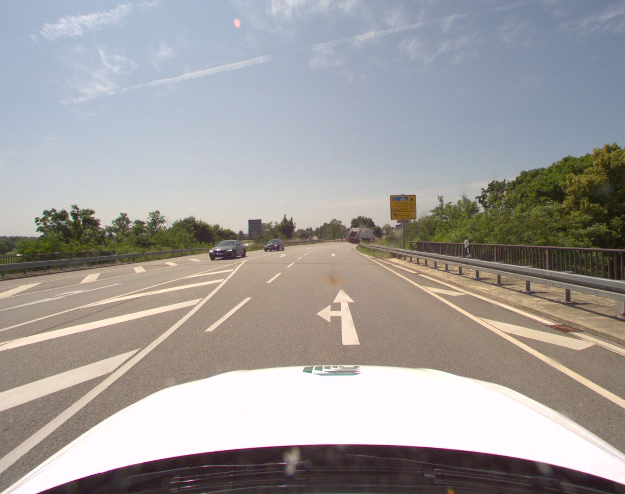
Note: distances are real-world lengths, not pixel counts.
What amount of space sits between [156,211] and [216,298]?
1745 inches

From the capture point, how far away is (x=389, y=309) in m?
7.03

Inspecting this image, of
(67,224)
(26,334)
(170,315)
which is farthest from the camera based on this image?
(67,224)

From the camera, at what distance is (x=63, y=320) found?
6.95 m

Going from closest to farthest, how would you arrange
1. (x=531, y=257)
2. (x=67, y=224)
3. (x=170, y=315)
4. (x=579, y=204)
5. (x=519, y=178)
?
(x=170, y=315), (x=531, y=257), (x=579, y=204), (x=67, y=224), (x=519, y=178)

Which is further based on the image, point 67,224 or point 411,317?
point 67,224

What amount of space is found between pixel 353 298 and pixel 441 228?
2305 centimetres

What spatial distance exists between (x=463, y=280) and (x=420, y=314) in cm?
472

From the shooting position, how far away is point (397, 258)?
69.9 ft

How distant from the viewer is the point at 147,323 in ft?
21.0

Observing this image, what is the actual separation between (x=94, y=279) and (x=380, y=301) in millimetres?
13428

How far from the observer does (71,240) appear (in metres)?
34.9

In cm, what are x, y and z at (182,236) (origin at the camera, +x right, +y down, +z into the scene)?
(-1703, -140, 4642)

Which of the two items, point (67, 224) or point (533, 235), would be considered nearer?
point (533, 235)

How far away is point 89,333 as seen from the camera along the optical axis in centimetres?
585

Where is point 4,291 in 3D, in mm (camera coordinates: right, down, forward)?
(-10893, 1525, 12818)

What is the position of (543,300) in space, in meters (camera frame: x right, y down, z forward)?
(4.79, 1.10, 7.04)

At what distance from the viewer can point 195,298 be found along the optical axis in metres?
8.92

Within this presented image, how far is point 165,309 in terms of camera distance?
24.7 feet

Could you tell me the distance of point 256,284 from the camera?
11145 mm

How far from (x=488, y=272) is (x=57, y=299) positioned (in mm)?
11842

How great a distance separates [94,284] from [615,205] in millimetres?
35025

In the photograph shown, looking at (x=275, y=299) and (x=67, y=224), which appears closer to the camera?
(x=275, y=299)
